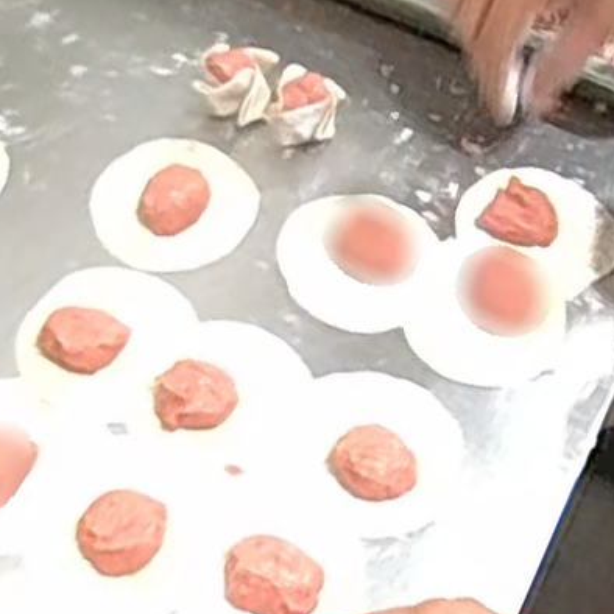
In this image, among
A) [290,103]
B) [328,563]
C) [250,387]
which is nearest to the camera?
[328,563]

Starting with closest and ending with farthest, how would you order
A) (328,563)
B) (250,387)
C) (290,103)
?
1. (328,563)
2. (250,387)
3. (290,103)

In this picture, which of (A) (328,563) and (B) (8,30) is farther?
(B) (8,30)

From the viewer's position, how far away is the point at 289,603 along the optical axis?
46.7cm

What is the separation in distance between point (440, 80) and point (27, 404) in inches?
11.63

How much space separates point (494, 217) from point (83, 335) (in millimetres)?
217

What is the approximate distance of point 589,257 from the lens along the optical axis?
586 mm

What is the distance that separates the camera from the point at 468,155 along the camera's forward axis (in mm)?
624

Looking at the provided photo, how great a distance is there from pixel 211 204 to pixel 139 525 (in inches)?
7.09

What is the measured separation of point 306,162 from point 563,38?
5.97 inches

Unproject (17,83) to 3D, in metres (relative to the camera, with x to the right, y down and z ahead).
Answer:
(-0.160, -0.124, 0.631)

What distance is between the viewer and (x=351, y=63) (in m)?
0.648

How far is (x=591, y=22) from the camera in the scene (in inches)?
21.27

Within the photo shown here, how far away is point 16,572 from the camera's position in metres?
0.479

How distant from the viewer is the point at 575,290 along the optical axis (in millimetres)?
575

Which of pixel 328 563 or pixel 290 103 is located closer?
pixel 328 563

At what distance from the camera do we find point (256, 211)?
23.28 inches

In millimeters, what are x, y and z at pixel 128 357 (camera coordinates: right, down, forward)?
(-84, 24, 538)

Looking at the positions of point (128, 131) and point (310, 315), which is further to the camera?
point (128, 131)

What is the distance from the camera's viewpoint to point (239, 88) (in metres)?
0.609

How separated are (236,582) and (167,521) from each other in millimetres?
42

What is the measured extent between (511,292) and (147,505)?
210mm

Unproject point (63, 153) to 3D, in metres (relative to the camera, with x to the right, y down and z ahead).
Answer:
(-0.130, -0.082, 0.607)
